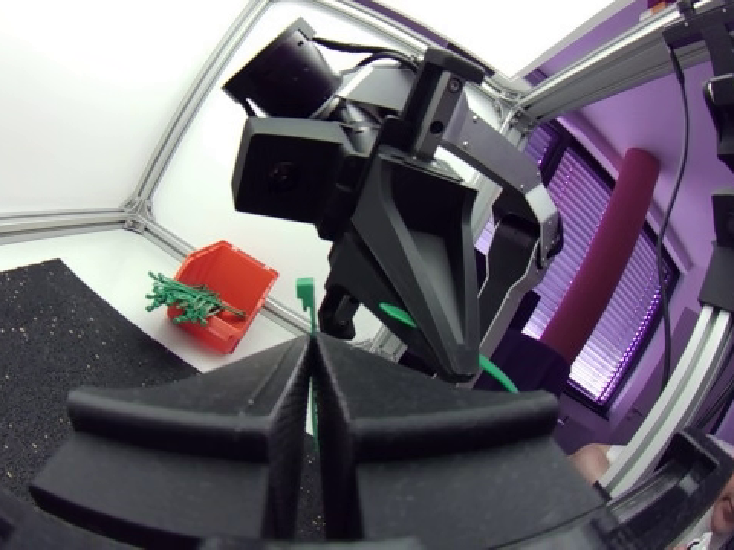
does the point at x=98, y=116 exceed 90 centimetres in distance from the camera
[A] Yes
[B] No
B
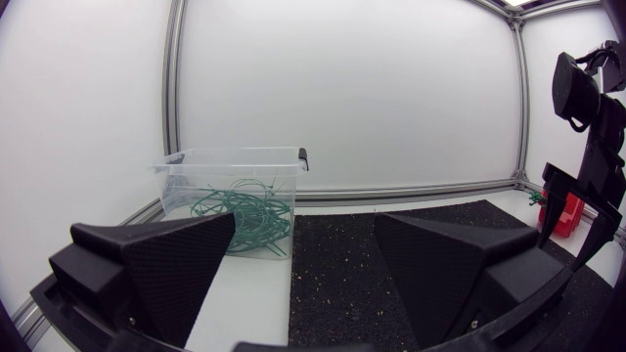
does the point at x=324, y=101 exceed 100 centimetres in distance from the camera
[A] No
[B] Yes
A
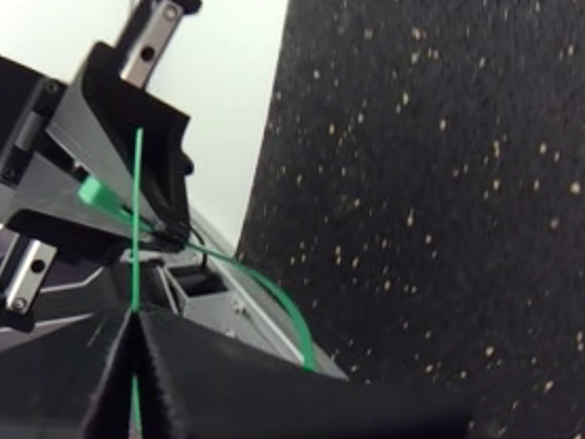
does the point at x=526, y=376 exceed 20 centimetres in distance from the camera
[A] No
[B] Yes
B
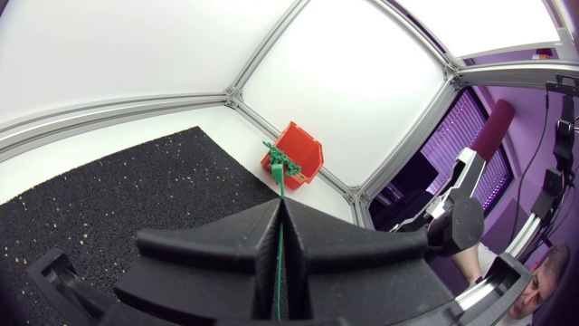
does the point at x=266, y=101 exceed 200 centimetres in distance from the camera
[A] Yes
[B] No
B
